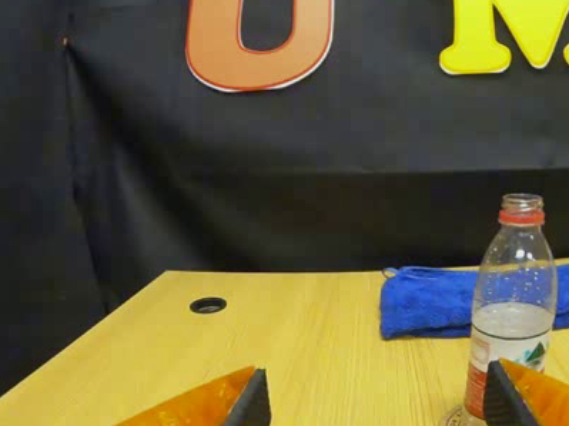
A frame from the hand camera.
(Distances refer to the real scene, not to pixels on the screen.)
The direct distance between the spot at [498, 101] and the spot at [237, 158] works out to 15 inches.
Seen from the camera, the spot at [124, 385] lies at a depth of 15 inches.
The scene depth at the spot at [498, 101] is 21 inches.
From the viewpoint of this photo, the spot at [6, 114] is 23 inches away.
